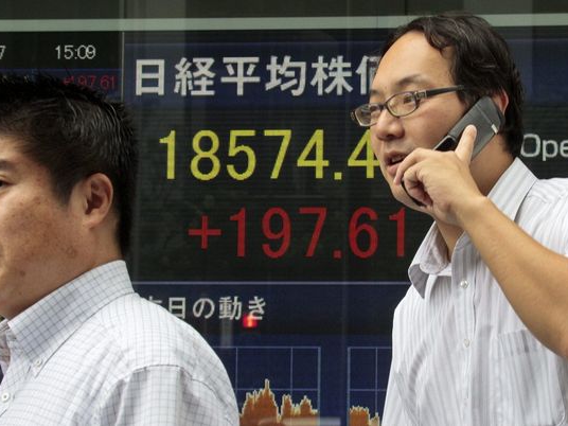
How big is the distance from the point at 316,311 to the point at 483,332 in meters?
2.46

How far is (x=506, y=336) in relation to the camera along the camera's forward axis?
2712 mm

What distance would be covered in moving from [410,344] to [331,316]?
2.16m

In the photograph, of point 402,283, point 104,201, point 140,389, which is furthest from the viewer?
point 402,283

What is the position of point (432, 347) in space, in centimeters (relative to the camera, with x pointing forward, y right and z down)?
(293, 35, 32)

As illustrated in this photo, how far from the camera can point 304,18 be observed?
5.28 meters

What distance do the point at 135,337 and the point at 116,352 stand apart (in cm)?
5

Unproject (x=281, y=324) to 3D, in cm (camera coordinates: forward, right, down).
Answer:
(519, -1, 47)

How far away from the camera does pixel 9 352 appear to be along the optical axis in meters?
2.66

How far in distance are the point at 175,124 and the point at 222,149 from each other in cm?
23

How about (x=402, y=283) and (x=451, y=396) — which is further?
(x=402, y=283)

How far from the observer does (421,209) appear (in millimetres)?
2730

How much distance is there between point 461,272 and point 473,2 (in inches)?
104

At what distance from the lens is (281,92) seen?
527 centimetres

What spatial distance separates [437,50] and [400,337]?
714 millimetres

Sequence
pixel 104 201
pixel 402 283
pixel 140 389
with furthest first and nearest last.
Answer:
pixel 402 283
pixel 104 201
pixel 140 389

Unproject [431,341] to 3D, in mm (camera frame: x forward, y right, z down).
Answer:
(2949, 351, 306)

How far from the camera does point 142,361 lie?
7.38 feet

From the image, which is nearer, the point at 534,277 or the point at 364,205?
the point at 534,277

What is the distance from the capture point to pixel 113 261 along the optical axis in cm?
258

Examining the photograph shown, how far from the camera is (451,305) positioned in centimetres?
289

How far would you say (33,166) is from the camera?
255 cm
